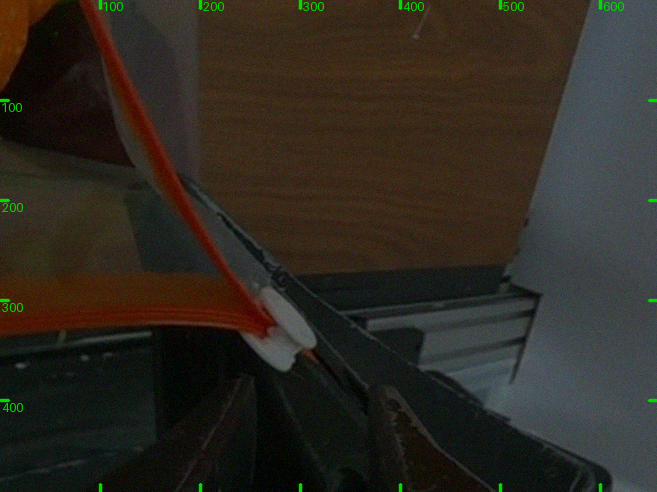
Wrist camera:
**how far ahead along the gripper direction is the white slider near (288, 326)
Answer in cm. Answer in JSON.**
{"result_cm": 2.3}

